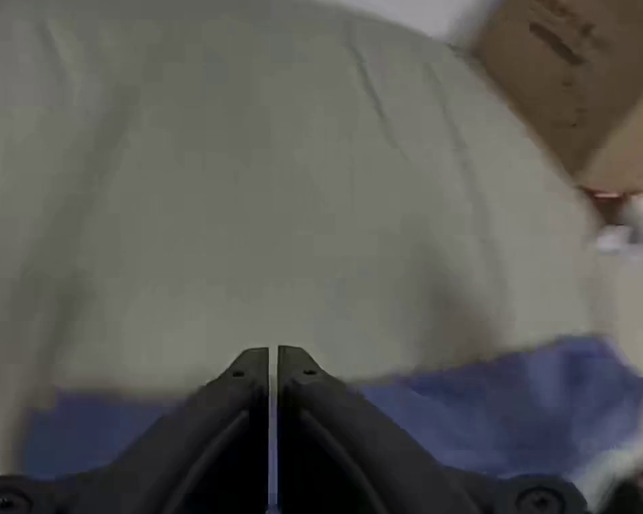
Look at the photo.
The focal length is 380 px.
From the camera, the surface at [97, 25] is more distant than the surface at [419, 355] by 79 mm.
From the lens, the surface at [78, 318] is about 230 mm away.
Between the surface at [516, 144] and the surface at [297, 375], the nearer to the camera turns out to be the surface at [297, 375].
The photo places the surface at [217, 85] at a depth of 441 mm.
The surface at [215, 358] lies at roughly 263 mm from the camera.
